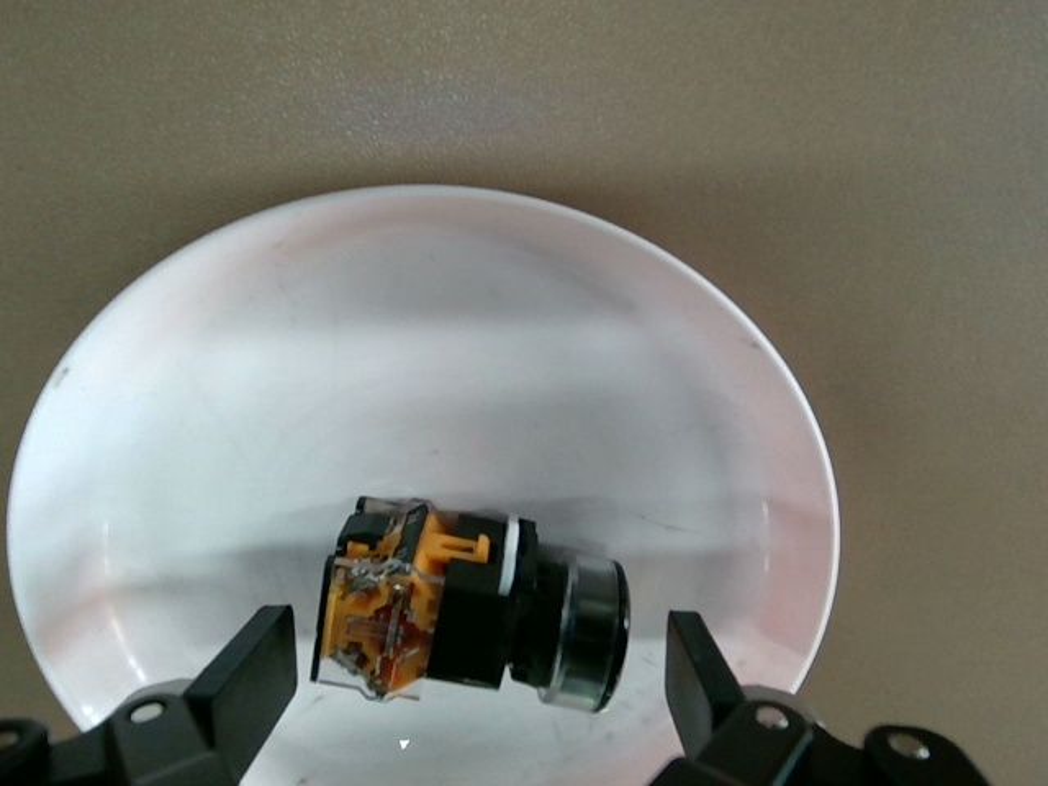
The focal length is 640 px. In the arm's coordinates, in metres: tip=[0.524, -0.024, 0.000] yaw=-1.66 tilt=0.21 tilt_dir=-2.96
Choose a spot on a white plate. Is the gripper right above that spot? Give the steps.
White plate: at (464, 347)
Spot straight below the gripper: (486, 626)
Gap right in the picture ~ -0.003 m
Gap up in the picture ~ 0.074 m
Picture right, in the arm's axes = (cos(yaw), sin(yaw)) = (cos(-1.66), sin(-1.66)) = (-0.089, -0.996)
Picture up, in the arm's axes = (-sin(yaw), cos(yaw)) = (0.996, -0.089)
Move = gap right * picture right + gap up * picture up = -0.003 * (-0.089, -0.996) + 0.074 * (0.996, -0.089) = (0.074, -0.004) m
Target = tip + move = (0.524, -0.024) + (0.074, -0.004) = (0.598, -0.028) m
Length of the move = sqrt(0.074**2 + (-0.004)**2) = 0.074 m
Lined up (within 0.02 m)? 0.074 >= 0.02, so no
